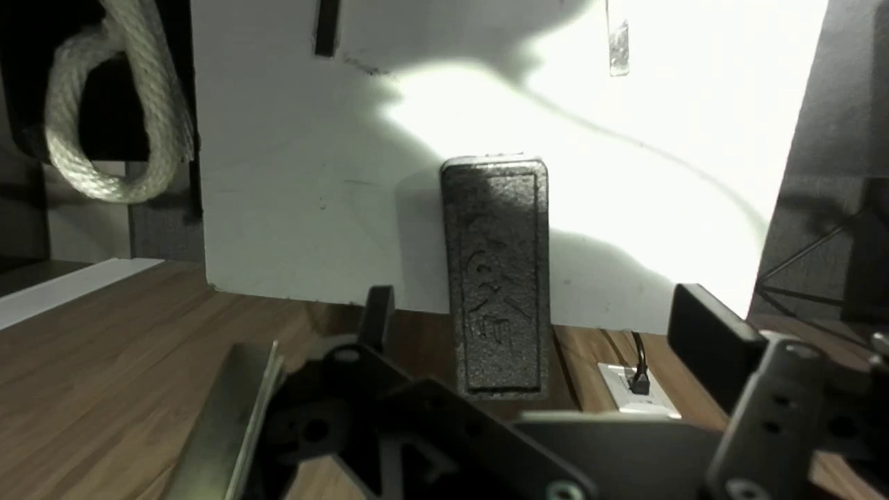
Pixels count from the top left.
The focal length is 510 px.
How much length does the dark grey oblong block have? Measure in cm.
12.2
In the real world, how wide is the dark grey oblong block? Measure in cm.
4.7
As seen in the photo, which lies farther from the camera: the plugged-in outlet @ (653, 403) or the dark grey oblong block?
plugged-in outlet
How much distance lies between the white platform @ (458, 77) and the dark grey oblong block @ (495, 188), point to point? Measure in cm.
6.2
